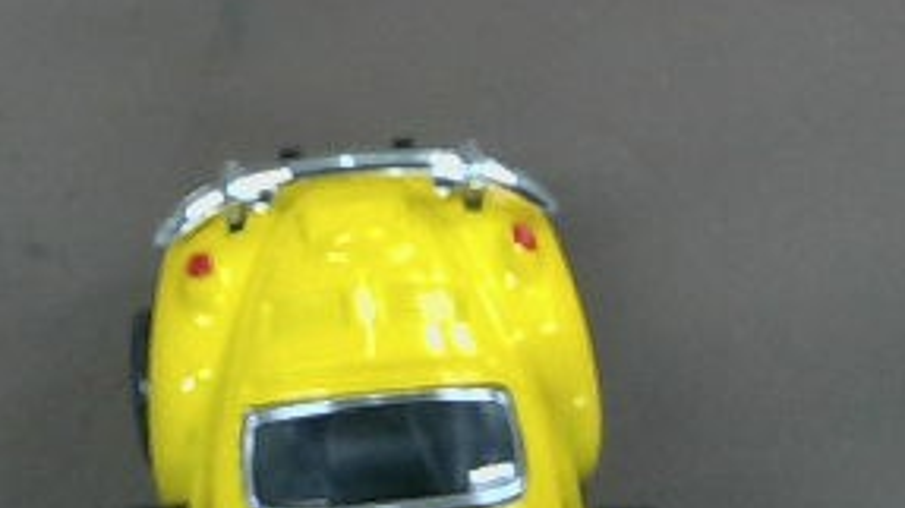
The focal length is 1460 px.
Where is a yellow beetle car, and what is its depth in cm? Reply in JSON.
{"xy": [361, 348], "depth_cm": 14.1}
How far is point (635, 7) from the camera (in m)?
0.176
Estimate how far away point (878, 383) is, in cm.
18.9
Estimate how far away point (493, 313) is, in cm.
14.5
